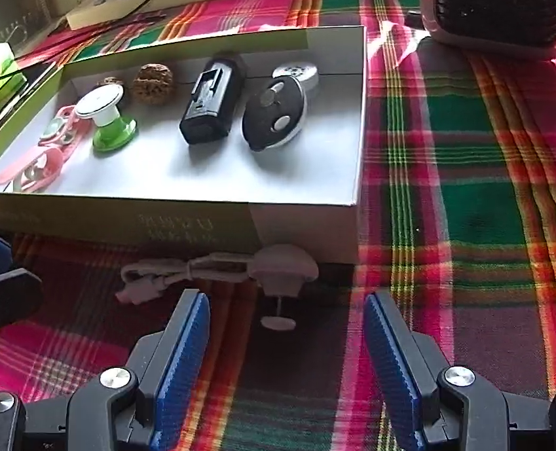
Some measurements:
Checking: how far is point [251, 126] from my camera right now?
approximately 8 in
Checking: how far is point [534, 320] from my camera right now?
approximately 5 in
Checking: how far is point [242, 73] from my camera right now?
approximately 10 in
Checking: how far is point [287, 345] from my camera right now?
approximately 6 in
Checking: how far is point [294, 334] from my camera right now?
approximately 6 in
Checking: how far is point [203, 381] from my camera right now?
approximately 5 in
